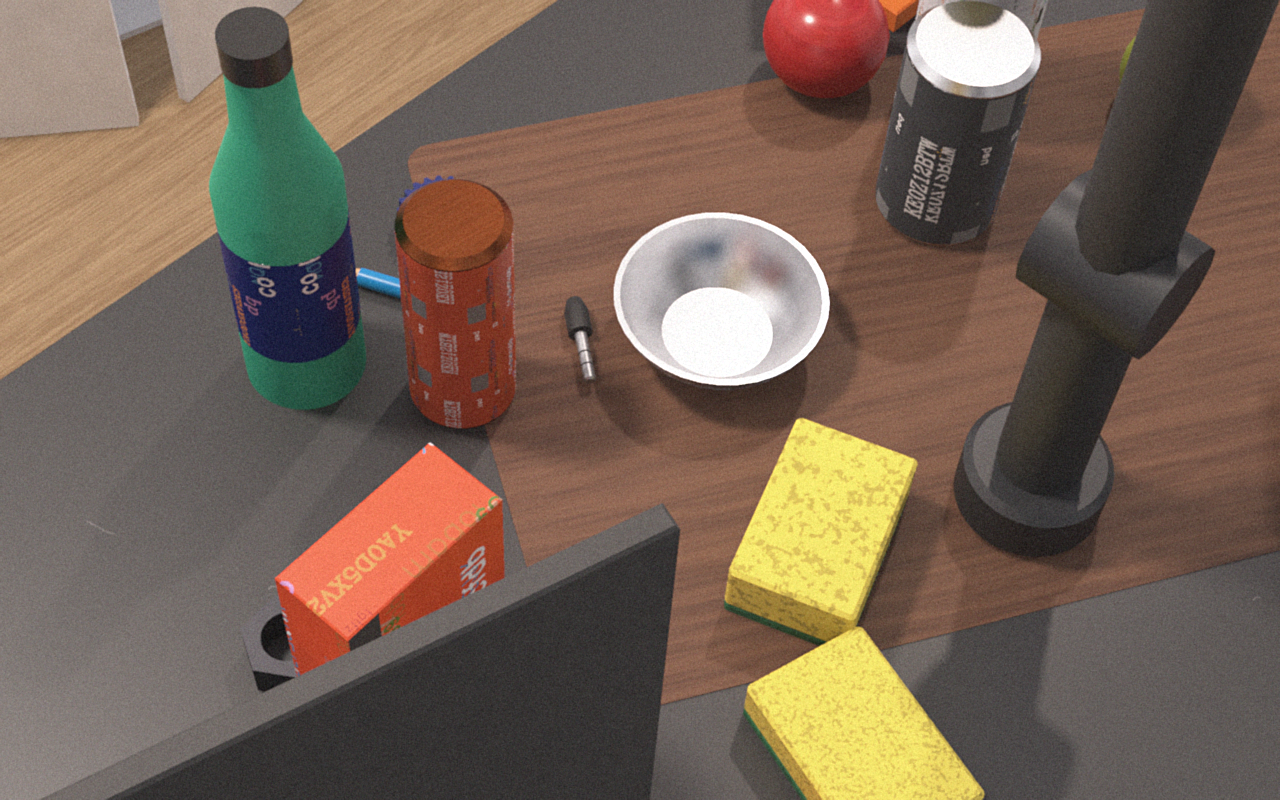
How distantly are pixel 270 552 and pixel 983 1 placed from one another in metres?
0.452

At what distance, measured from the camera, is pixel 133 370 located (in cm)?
100.0

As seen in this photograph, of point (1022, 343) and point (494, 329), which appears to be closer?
point (494, 329)

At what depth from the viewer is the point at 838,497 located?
93.1 cm

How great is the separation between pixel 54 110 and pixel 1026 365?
154.8 cm

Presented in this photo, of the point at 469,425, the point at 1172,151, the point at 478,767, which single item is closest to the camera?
the point at 478,767

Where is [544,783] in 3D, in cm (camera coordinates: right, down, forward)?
(-2.5, 10.1, 52.8)

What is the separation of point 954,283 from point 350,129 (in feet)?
4.260

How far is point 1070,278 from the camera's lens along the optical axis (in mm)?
811

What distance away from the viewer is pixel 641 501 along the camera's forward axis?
96.8 centimetres

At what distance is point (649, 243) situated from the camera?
101.8 cm

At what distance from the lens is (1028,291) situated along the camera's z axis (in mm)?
1050

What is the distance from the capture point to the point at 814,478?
936mm

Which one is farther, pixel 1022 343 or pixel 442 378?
pixel 1022 343

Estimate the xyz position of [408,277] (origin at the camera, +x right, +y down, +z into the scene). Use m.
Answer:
(-0.104, -0.055, 0.897)

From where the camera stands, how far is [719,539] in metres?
0.958

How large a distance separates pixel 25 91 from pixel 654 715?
70.66 inches
